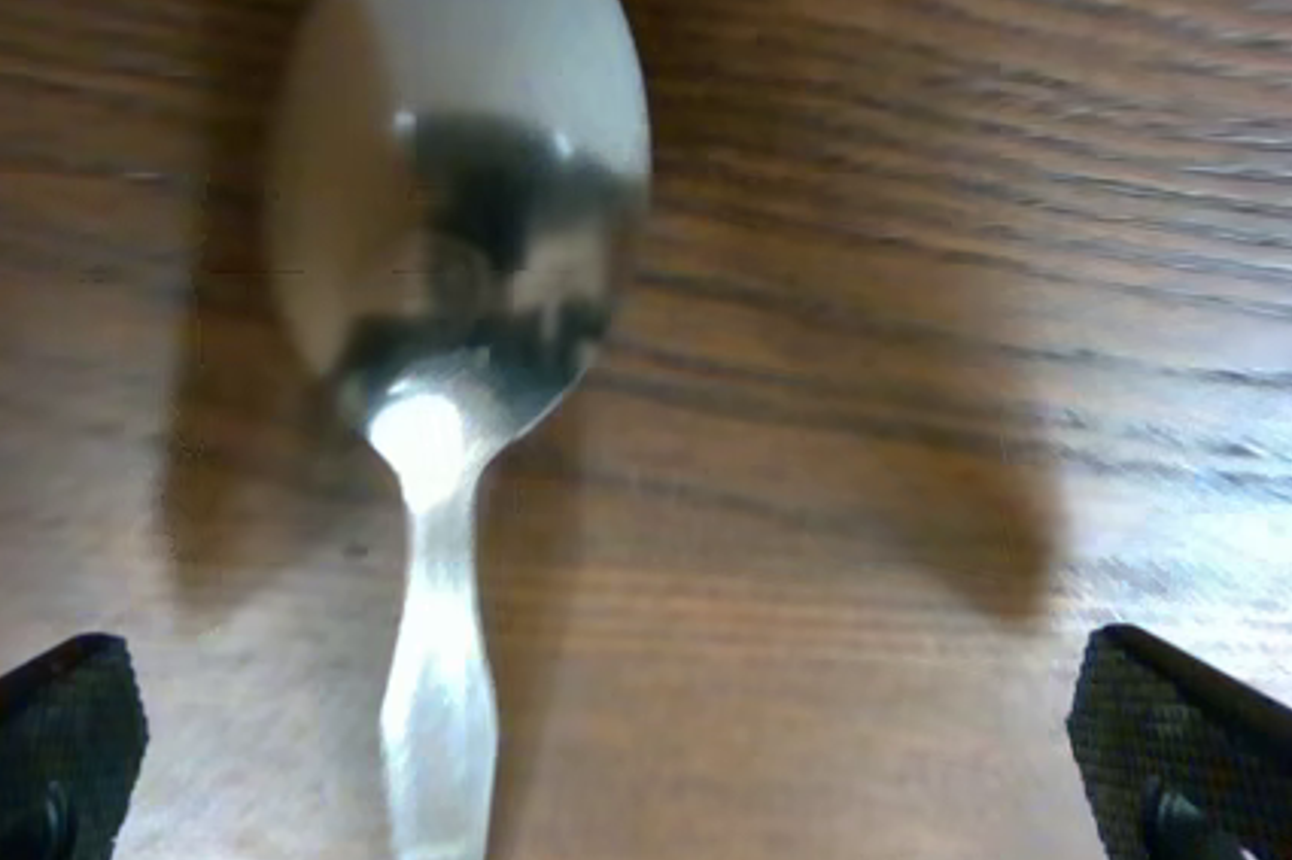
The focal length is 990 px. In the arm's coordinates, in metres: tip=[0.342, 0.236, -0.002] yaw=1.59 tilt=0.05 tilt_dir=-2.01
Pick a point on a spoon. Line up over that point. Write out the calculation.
Spoon: pixel (460, 132)
Where the gripper would land: (608, 625)
Offset right in the image ≈ -0.010 m
Offset up in the image ≈ 0.053 m
Image right, in the arm's axes = (cos(yaw), sin(yaw)) = (cos(1.59), sin(1.59)) = (-0.019, 1.000)
Image up, in the arm's axes = (-sin(yaw), cos(yaw)) = (-1.000, -0.019)
Move = offset right × image right + offset up × image up = -0.010 × (-0.019, 1.000) + 0.053 × (-1.000, -0.019) = (-0.053, -0.011) m
Goal = tip + move = (0.342, 0.236) + (-0.053, -0.011) = (0.289, 0.225) m
Length of the move = √((-0.053)² + (-0.011)²) = 0.054 m
Lined up before the move (within 0.02 m)? 0.054 ≥ 0.02, so no
